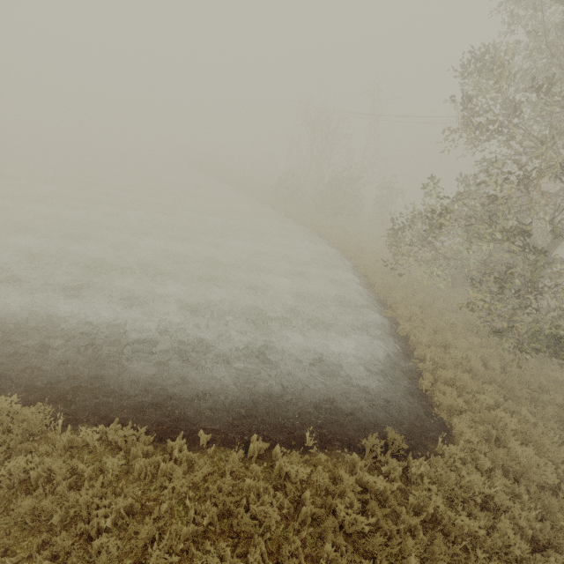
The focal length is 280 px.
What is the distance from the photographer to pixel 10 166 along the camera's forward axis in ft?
76.9

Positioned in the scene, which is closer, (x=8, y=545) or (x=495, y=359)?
(x=8, y=545)

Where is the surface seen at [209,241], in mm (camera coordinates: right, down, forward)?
(-4737, -2670, 18375)

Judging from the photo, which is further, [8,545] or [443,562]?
[443,562]

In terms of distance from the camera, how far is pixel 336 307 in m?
13.5

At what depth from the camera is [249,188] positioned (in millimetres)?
34875

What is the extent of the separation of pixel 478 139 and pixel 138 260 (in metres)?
14.4

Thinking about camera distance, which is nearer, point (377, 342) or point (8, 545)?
point (8, 545)

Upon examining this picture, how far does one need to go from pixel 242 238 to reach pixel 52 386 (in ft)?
49.3

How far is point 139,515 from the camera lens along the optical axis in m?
4.83

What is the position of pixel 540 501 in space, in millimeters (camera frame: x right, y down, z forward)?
(5707, 4852, 6223)

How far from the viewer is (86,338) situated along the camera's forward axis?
8.23 m

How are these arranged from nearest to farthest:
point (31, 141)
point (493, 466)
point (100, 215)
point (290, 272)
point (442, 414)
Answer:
point (493, 466) < point (442, 414) < point (290, 272) < point (100, 215) < point (31, 141)

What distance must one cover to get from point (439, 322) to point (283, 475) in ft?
33.9

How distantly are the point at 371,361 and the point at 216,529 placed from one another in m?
7.02

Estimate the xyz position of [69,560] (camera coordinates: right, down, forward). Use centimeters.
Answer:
(-314, 410, 416)

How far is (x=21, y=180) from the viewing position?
69.1ft

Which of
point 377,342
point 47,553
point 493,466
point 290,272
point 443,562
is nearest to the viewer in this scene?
point 47,553

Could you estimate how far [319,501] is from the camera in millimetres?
5539

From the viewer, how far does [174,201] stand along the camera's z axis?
25453 mm

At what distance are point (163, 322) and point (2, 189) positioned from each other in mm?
18279
